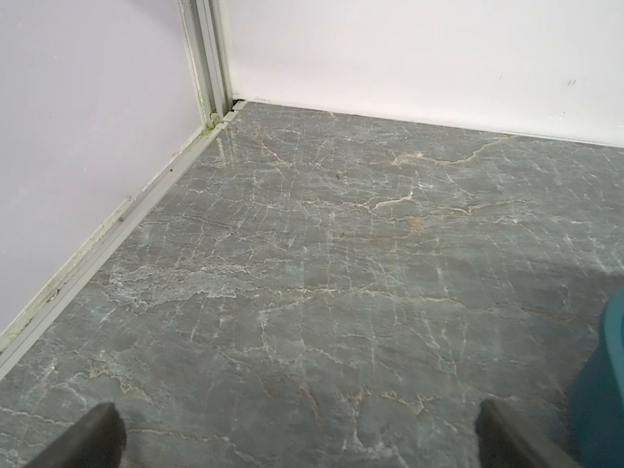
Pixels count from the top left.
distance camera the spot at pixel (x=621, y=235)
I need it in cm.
28.5cm.
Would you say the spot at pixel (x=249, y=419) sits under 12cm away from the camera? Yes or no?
No.
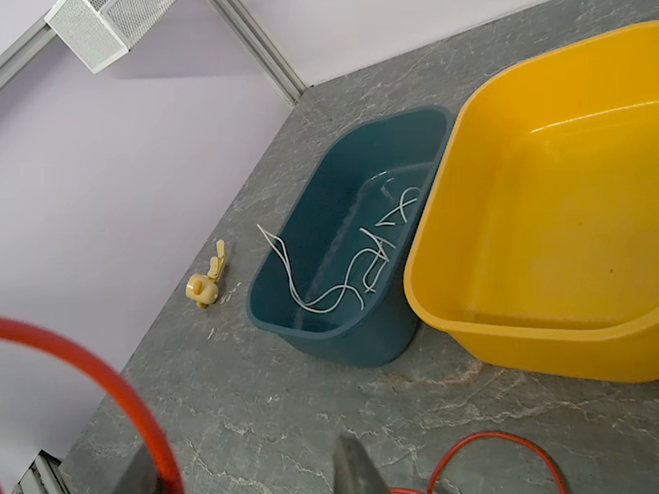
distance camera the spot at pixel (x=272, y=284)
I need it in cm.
49.6cm.
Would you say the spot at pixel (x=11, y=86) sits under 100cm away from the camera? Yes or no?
Yes.
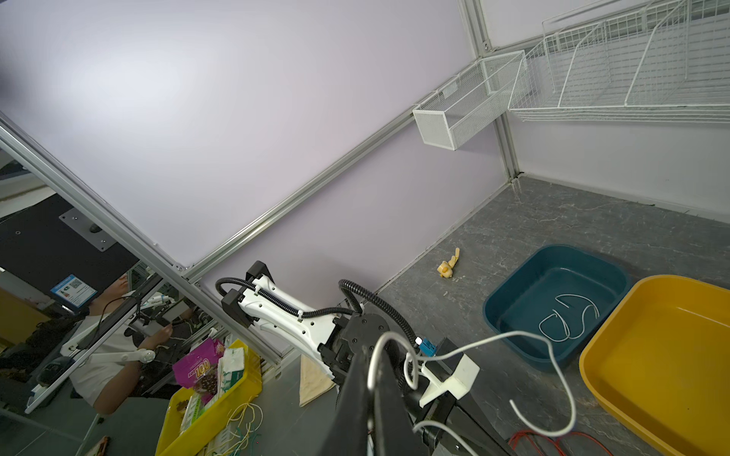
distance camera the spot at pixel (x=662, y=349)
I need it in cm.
41.0cm.
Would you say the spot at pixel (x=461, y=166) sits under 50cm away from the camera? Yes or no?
No.
